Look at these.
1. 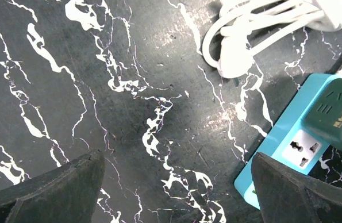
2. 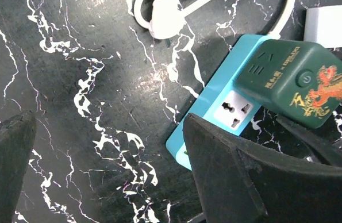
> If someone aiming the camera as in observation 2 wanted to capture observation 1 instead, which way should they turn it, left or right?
left
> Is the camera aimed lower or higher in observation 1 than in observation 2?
higher
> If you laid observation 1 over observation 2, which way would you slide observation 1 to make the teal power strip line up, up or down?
up
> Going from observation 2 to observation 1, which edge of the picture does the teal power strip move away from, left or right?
left
